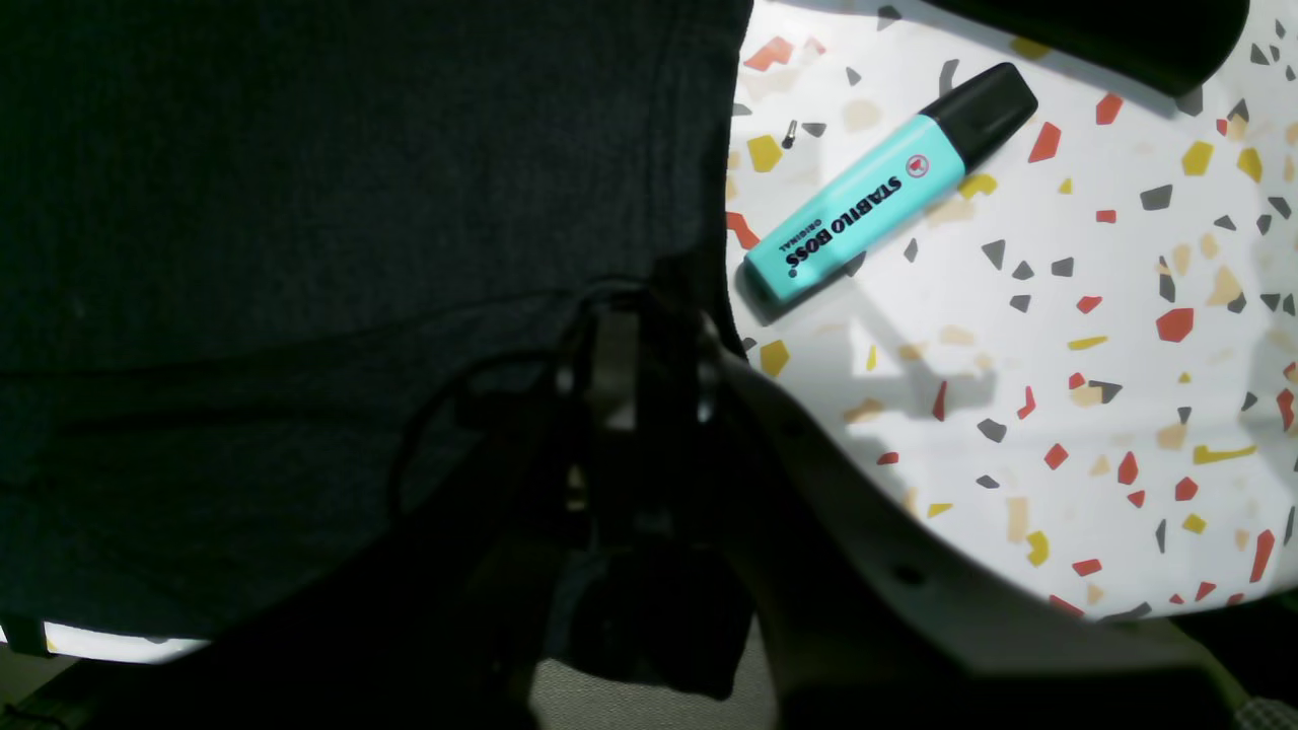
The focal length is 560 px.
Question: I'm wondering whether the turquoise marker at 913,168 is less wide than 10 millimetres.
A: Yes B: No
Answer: B

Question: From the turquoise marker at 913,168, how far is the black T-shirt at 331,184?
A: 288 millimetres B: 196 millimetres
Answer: B

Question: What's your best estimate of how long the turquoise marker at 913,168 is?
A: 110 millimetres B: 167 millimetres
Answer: A

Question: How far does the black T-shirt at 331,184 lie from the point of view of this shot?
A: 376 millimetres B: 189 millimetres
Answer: B

